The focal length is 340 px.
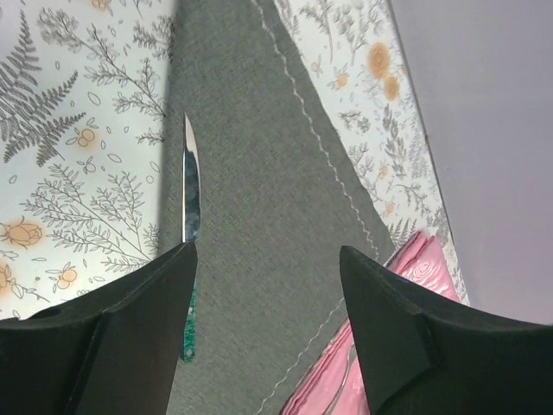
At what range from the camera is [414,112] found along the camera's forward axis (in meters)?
0.46

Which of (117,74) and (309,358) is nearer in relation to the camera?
(117,74)

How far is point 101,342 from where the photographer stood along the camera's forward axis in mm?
68

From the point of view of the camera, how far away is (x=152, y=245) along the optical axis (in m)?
0.29

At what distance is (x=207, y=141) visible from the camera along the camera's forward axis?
0.30 meters

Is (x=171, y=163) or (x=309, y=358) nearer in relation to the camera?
(x=171, y=163)

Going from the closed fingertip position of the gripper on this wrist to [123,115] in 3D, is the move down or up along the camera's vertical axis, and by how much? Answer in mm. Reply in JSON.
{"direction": "up", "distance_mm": 92}

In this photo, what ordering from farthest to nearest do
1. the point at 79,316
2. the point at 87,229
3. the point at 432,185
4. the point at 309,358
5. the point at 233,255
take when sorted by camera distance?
the point at 432,185 → the point at 309,358 → the point at 233,255 → the point at 87,229 → the point at 79,316

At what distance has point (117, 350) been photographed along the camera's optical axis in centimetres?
7.5

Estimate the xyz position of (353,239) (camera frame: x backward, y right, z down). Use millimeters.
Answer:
(-438, 109, 37)

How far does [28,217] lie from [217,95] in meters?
0.17

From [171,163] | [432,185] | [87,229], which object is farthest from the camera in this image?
[432,185]

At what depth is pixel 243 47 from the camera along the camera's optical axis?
30.1 cm

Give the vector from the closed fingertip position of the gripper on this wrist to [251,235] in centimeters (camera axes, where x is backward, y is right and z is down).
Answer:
(-19.9, -1.7, 0.8)

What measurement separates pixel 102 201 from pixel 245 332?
0.20m

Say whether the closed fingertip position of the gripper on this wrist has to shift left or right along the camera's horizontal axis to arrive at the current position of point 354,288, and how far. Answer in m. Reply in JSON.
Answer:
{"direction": "right", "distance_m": 0.032}

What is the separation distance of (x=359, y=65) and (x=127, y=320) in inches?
15.30

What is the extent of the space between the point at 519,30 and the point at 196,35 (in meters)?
0.32

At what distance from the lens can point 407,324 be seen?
7.7 centimetres

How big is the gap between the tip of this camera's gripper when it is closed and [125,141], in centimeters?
17.7

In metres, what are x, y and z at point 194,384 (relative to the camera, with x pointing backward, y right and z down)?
(-0.347, -0.077, 0.179)

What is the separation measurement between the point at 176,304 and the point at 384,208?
0.40 meters

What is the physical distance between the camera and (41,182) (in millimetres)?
240

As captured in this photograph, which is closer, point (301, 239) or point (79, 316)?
point (79, 316)

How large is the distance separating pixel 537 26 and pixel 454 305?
38.3 cm

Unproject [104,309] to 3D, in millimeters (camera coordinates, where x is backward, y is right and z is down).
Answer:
(-77, -38, 23)

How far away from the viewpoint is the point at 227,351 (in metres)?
0.36
